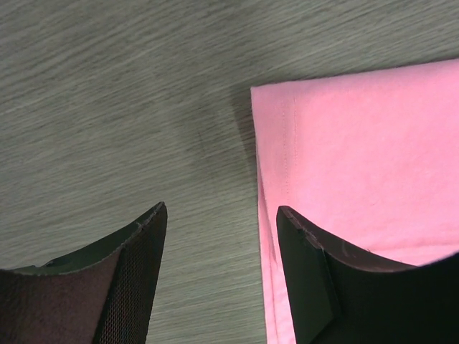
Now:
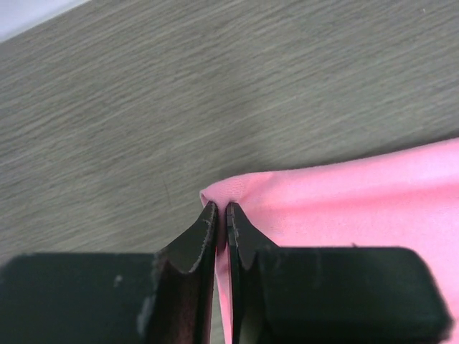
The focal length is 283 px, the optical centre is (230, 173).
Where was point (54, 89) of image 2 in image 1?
[67, 21]
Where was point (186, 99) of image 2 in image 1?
[220, 39]
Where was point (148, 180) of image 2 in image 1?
[180, 126]
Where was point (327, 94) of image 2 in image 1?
[376, 40]
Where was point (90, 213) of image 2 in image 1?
[122, 159]
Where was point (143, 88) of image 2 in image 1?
[171, 23]
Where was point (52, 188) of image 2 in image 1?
[79, 132]
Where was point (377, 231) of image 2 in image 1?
[401, 181]
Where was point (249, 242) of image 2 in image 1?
on the gripper
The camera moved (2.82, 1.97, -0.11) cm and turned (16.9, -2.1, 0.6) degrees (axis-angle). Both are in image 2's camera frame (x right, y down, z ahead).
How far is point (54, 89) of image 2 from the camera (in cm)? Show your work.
In image 1: (67, 21)
Lens distortion: small
Corrected for the turn = (67, 21) rotated by (-16.9, 2.1, -0.6) degrees = (95, 119)
Shift in x = 95 - 54 = 41 px
Pixels from centre = 95 - 230 = -135 px
Depth = (focal length × move right - pixels from centre × move ahead) / shift = (283 × 2.82 - (-135) × (-0.11)) / 41 = (798.06 - 14.85) / 41 = 783.21 / 41 = 19.1 cm
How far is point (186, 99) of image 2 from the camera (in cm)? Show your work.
In image 1: (220, 39)
Lens distortion: small
Corrected for the turn = (220, 39) rotated by (-16.9, 2.1, -0.6) degrees = (230, 131)
Shift in x = 230 - 186 = 44 px
Pixels from centre = 230 - 230 = 0 px
Depth = (focal length × move right - pixels from centre × move ahead) / shift = (283 × 2.82 - 0 × (-0.11)) / 44 = (798.06 - 0) / 44 = 798.06 / 44 = 18.1 cm
